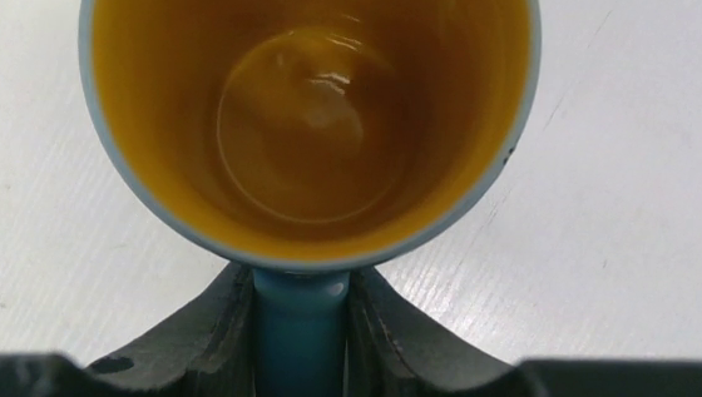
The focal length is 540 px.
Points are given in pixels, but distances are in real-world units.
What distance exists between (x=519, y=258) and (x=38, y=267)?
20.2 cm

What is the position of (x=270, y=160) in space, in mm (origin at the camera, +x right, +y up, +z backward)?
(-22, 10, -146)

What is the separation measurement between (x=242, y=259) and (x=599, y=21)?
196 millimetres

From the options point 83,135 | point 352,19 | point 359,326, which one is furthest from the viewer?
point 83,135

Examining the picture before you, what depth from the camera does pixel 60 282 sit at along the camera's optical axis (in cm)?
22.0

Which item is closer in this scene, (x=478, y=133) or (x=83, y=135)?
(x=478, y=133)

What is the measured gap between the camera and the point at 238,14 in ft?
0.425

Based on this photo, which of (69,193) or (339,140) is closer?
(339,140)

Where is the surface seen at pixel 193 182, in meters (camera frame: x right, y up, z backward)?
(-0.034, 0.003, -0.113)

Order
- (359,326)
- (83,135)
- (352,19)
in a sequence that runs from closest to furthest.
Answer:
1. (359,326)
2. (352,19)
3. (83,135)

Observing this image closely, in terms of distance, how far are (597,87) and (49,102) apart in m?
0.224

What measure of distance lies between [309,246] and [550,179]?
0.157 m

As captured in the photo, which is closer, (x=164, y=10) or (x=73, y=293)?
(x=164, y=10)

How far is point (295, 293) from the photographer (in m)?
0.105

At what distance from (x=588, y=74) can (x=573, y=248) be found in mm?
70

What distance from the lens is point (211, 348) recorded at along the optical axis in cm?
7.9

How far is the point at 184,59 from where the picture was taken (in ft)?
0.395

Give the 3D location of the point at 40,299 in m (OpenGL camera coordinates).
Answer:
(-0.133, -0.044, -0.220)

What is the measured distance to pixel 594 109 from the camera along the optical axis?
22.5 cm

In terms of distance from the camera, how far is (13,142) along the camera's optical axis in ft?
0.709

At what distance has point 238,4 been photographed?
0.414ft

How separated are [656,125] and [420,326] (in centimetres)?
18.1

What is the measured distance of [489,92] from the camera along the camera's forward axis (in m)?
0.105
